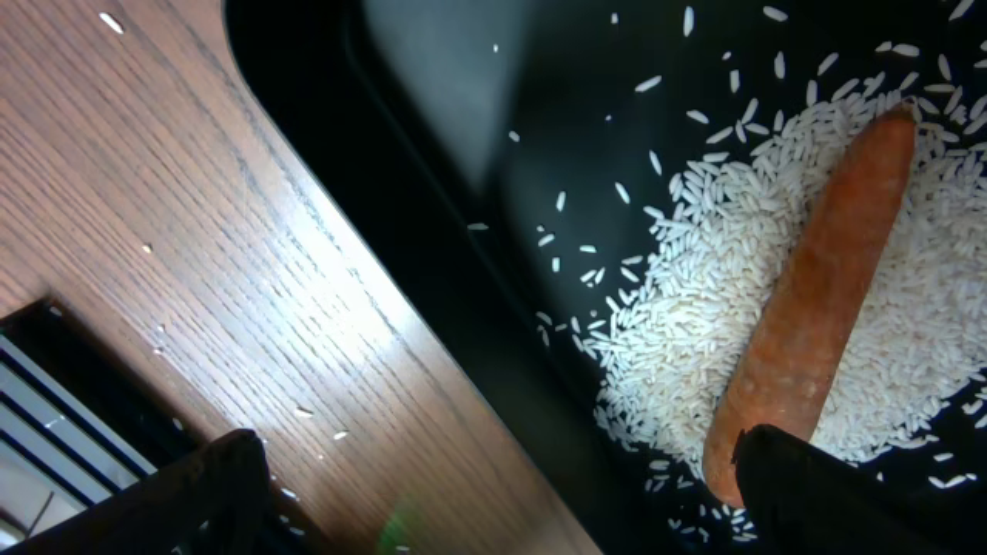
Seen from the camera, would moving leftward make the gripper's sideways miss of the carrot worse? yes
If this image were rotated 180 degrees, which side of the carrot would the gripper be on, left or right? right
